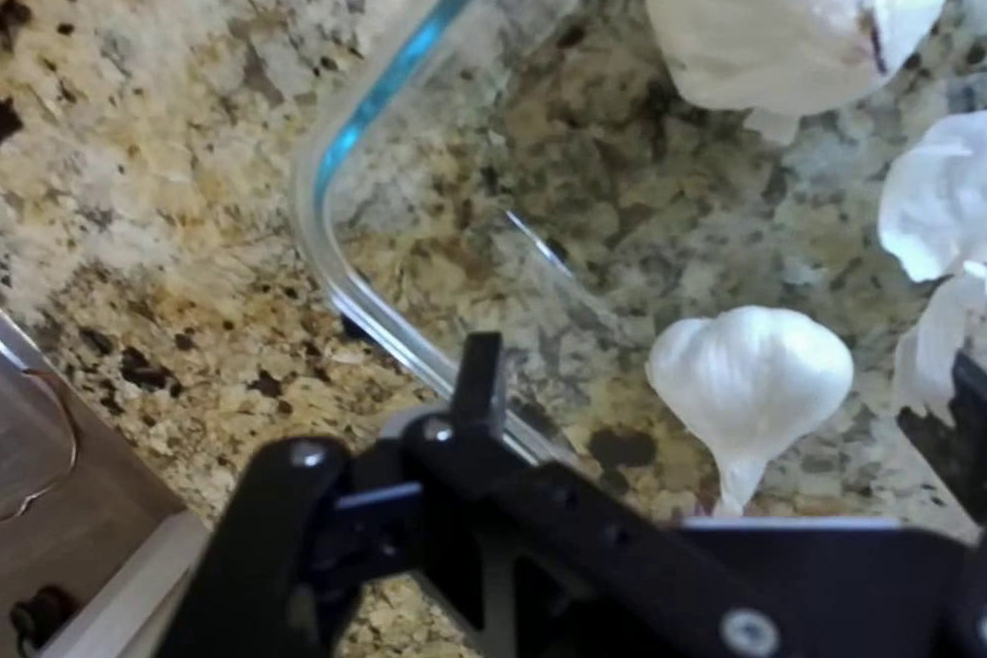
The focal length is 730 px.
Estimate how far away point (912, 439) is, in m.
0.155
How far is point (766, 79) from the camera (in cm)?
15.5
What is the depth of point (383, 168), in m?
0.218
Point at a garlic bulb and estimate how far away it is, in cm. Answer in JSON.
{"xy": [792, 19], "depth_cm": 14.3}
